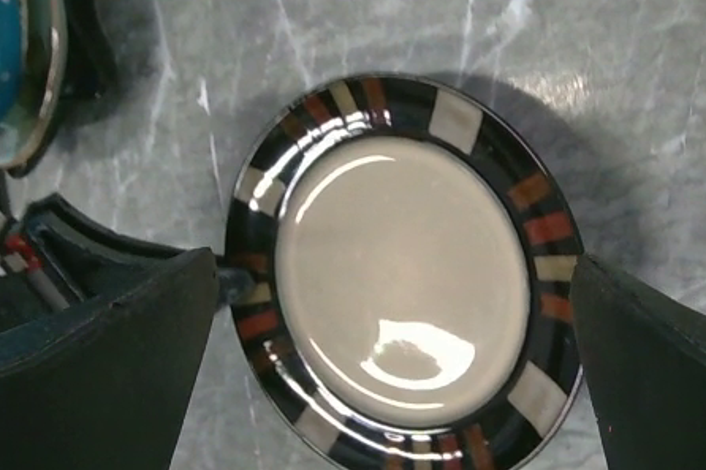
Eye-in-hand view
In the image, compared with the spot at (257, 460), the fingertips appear higher.
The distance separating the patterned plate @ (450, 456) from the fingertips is 213 mm.
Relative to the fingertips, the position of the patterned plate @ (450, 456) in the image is lower.
